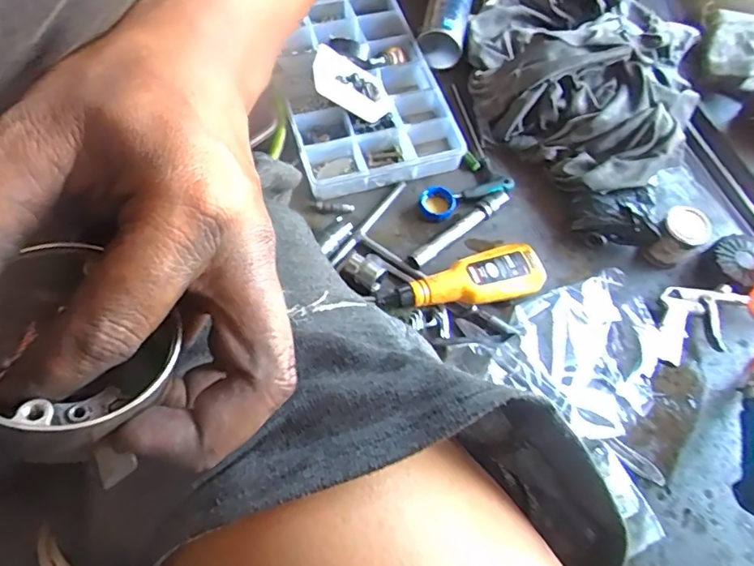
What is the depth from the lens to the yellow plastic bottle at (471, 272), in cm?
60.8
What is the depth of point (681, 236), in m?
0.617
